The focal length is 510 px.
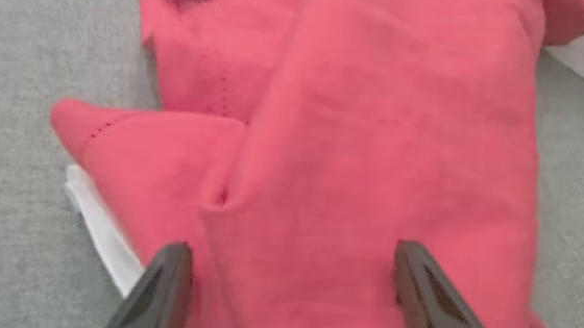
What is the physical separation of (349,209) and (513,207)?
4.7 cm

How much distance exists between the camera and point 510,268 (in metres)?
0.119

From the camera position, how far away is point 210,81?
169mm

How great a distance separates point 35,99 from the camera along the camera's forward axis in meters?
0.167

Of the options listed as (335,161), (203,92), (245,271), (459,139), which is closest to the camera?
(245,271)

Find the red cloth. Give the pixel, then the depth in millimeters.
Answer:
(343, 216), 112 millimeters

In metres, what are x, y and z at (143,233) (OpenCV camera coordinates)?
(-0.033, 0.016, 0.113)

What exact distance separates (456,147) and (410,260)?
54 millimetres

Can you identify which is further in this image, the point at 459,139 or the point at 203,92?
the point at 203,92

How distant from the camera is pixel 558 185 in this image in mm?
227

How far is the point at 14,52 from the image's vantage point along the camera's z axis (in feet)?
0.586

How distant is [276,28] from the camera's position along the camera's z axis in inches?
7.64

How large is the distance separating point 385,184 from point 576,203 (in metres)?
0.145

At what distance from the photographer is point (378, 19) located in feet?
0.524

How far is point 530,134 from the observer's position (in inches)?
6.34

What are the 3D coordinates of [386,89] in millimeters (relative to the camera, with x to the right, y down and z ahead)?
(26, -20, 141)

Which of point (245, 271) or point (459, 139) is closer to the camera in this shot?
point (245, 271)
